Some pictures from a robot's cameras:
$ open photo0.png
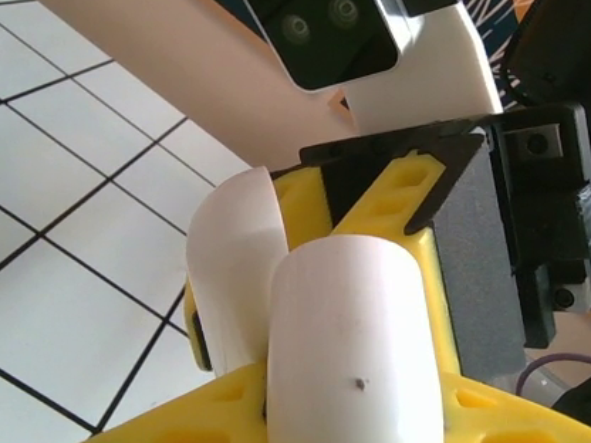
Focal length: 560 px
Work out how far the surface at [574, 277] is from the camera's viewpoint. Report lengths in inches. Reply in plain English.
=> The camera is 6 inches from the surface at [574, 277].
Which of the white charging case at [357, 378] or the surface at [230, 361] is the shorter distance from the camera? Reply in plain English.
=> The white charging case at [357, 378] is in front.
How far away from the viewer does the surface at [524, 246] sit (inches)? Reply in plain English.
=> That's 6 inches.
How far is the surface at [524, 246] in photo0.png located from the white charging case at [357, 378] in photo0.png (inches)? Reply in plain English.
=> I'd say 4 inches.
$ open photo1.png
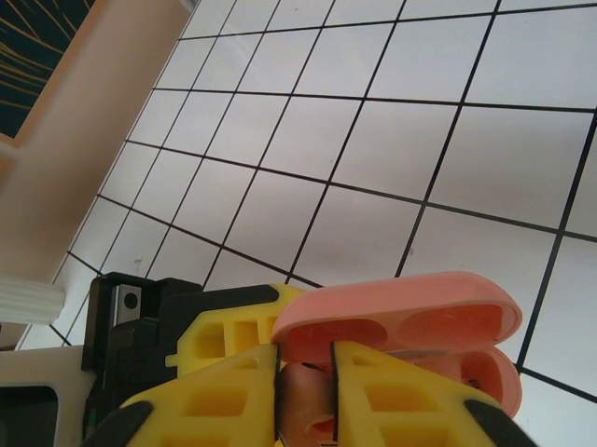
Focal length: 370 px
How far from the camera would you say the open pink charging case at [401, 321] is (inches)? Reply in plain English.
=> 3 inches from the camera.
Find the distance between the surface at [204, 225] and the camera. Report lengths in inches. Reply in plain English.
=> Estimated at 17 inches.
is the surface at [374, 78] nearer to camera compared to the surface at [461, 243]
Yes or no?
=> No.
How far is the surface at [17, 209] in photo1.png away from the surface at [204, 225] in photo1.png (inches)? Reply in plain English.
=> Estimated: 14 inches.
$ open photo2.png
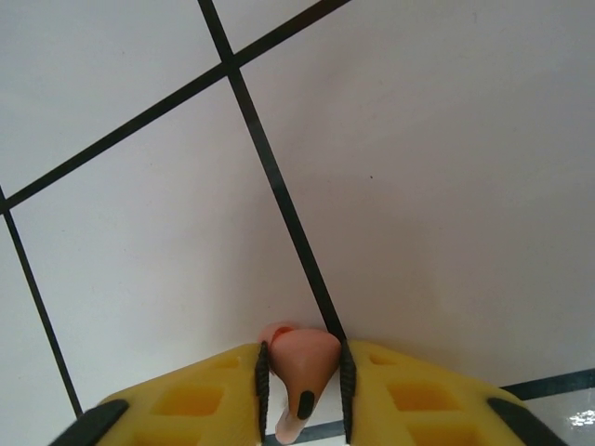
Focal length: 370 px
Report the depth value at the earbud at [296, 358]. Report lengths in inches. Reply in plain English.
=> I'd say 3 inches.
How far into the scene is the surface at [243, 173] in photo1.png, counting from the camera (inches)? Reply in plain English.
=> Looks like 17 inches.
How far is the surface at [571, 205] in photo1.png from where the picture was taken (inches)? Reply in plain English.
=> Its depth is about 10 inches.
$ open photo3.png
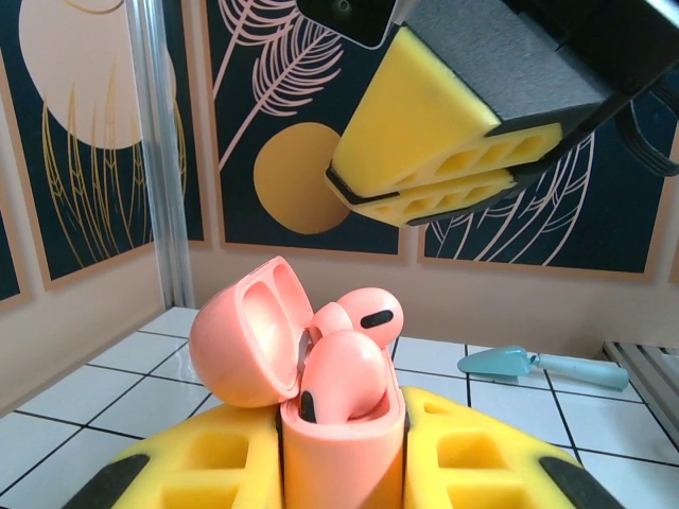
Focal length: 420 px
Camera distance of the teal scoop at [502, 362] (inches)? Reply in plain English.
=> The camera is 21 inches from the teal scoop at [502, 362].
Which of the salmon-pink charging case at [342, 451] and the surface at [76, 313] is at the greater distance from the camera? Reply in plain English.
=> the surface at [76, 313]
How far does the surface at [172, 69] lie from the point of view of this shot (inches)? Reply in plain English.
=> The surface at [172, 69] sits about 27 inches away.
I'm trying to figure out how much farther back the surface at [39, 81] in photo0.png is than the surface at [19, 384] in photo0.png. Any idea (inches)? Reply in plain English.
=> Something like 8 inches.
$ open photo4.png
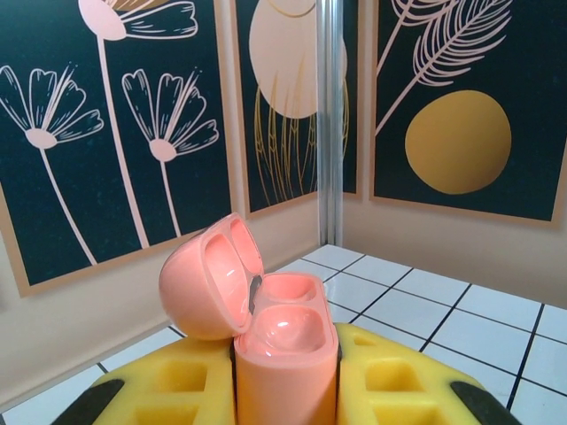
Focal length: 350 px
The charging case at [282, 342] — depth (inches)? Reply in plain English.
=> Roughly 3 inches.
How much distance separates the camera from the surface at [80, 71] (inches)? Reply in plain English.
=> Maybe 16 inches.
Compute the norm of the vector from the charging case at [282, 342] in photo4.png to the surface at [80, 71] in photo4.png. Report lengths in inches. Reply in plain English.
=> About 18 inches, straight-line.
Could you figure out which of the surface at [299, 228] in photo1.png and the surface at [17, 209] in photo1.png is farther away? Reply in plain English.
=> I think the surface at [17, 209] in photo1.png.
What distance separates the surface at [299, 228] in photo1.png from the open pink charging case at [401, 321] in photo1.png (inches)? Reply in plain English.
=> My estimate is 11 inches.
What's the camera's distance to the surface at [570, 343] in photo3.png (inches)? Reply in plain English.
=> The surface at [570, 343] in photo3.png sits about 25 inches away.
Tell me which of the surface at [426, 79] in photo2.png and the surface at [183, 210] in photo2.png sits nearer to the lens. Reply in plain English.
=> The surface at [426, 79] in photo2.png is nearer.
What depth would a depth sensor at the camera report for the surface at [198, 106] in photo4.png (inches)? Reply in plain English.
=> About 21 inches from the camera.
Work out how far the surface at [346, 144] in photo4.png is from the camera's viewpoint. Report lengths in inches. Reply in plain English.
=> 30 inches from the camera.
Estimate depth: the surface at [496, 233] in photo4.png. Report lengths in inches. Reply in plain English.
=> It's about 24 inches away.
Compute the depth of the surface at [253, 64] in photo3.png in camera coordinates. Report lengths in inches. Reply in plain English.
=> The camera is 25 inches from the surface at [253, 64] in photo3.png.
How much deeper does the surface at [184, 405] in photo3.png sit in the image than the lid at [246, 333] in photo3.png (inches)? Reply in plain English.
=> Close to 16 inches.
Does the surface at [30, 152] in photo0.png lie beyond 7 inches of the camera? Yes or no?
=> Yes.
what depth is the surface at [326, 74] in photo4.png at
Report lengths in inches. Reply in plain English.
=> Its depth is about 29 inches.
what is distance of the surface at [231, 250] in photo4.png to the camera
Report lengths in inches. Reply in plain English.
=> Close to 3 inches.
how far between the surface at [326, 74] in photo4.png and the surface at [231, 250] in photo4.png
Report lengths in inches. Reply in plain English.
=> 28 inches
